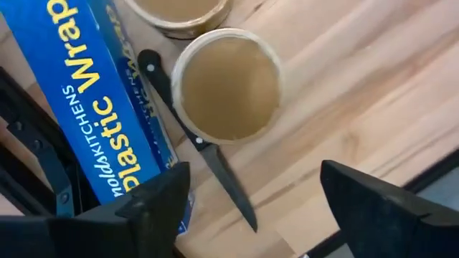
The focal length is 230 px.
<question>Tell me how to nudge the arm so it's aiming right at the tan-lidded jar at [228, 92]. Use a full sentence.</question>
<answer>In its own frame, the gripper should go toward the tan-lidded jar at [228, 92] by 12 millimetres left and 33 millimetres up.</answer>
